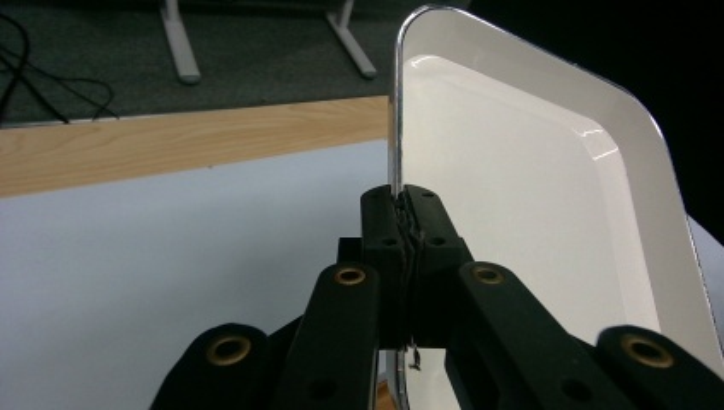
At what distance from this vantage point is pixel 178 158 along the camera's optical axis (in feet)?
1.18

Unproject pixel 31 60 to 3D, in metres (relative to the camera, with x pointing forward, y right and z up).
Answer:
(1.154, -1.035, 0.454)

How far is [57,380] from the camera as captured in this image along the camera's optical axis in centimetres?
21.6

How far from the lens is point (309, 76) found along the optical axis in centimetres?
151.9

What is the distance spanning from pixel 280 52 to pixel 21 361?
1.54 metres

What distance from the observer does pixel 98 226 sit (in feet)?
0.91

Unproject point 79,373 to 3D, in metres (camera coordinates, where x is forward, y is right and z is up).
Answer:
(0.221, -0.170, -0.101)

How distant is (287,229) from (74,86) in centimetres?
122.9

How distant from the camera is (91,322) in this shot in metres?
0.24

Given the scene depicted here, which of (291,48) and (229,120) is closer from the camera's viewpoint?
(229,120)

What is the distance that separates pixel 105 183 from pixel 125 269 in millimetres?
83

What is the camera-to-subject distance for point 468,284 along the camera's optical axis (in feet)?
0.23

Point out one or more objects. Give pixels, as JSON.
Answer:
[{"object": "plate", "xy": [530, 197]}]

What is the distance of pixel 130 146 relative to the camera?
352 millimetres

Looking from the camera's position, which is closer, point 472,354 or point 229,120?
point 472,354

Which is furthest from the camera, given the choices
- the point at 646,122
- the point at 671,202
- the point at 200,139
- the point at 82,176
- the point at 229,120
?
the point at 229,120

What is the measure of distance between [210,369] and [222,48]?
1641 millimetres

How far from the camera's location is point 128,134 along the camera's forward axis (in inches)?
14.14
